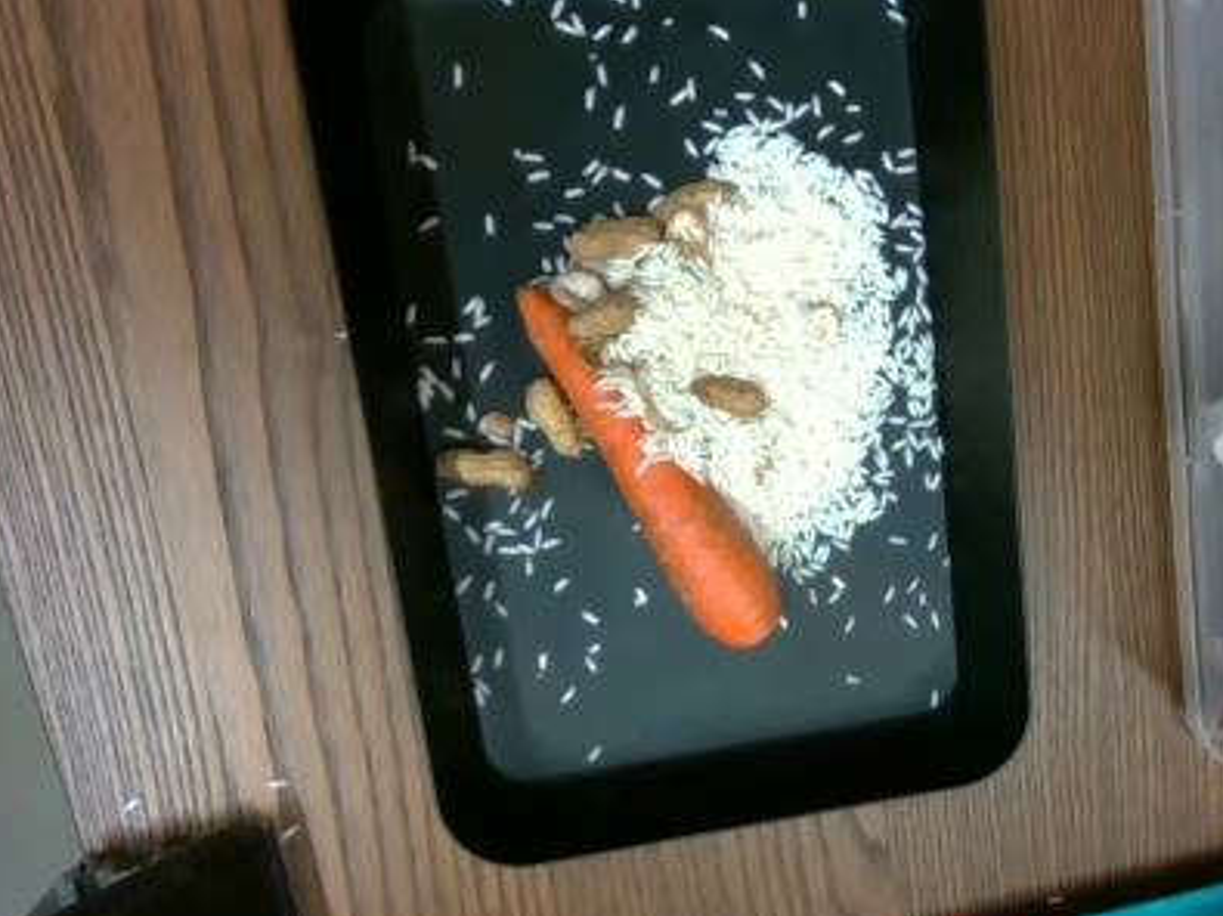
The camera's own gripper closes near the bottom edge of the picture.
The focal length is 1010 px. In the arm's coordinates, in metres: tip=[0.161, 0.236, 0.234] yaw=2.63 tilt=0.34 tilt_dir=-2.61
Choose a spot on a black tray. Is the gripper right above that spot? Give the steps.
Black tray: pixel (654, 734)
Going straight down, the gripper lands at: (625, 517)
Gap right in the image ~ 0.009 m
Gap up in the image ~ -0.075 m
Image right, in the arm's axes = (cos(yaw), sin(yaw)) = (cos(2.63), sin(2.63)) = (-0.872, 0.490)
Image up, in the arm's axes = (-sin(yaw), cos(yaw)) = (-0.490, -0.872)
Move = gap right * image right + gap up * image up = 0.009 * (-0.872, 0.490) + (-0.075) * (-0.490, -0.872) = (0.029, 0.070) m
New position = tip + move = (0.161, 0.236) + (0.029, 0.070) = (0.190, 0.306) m
Distance to move = sqrt(0.029**2 + 0.070**2) = 0.076 m
Lined up (within 0.02 m)? 0.076 >= 0.02, so no
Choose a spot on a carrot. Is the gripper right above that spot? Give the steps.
Carrot: pixel (698, 533)
Going straight down, the gripper lands at: (625, 517)
Gap right in the image ~ 0.020 m
Gap up in the image ~ -0.001 m
Image right, in the arm's axes = (cos(yaw), sin(yaw)) = (cos(2.63), sin(2.63)) = (-0.872, 0.490)
Image up, in the arm's axes = (-sin(yaw), cos(yaw)) = (-0.490, -0.872)
Move = gap right * image right + gap up * image up = 0.020 * (-0.872, 0.490) + (-0.001) * (-0.490, -0.872) = (-0.017, 0.011) m
New position = tip + move = (0.161, 0.236) + (-0.017, 0.011) = (0.144, 0.247) m
Distance to move = sqrt((-0.017)**2 + 0.011**2) = 0.02025 m
Lined up (within 0.02 m)? 0.02025 >= 0.02, so no
